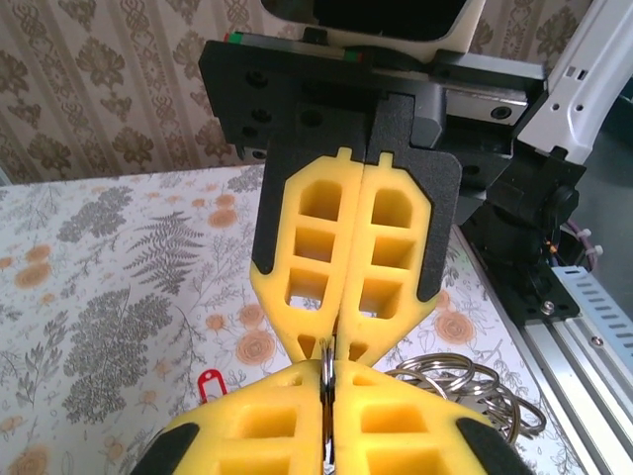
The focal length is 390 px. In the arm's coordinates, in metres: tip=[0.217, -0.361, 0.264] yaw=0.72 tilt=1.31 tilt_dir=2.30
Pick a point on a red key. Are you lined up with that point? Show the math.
Red key: at (206, 384)
Where the gripper would land if it went straight down: below the picture
Offset right in the picture: about -0.124 m
Offset up in the picture: about 0.133 m
Picture right, in the arm's axes = (cos(yaw), sin(yaw)) = (cos(0.72), sin(0.72)) = (0.752, 0.659)
Picture up, in the arm's axes = (-sin(yaw), cos(yaw)) = (-0.659, 0.752)
Move = offset right * picture right + offset up * picture up = -0.124 * (0.752, 0.659) + 0.133 * (-0.659, 0.752) = (-0.181, 0.018) m
Goal = tip + move = (0.217, -0.361) + (-0.181, 0.018) = (0.036, -0.343) m
Distance to move = sqrt((-0.181)^2 + 0.018^2) = 0.182 m
Lined up (within 0.02 m)? 0.182 >= 0.02, so no
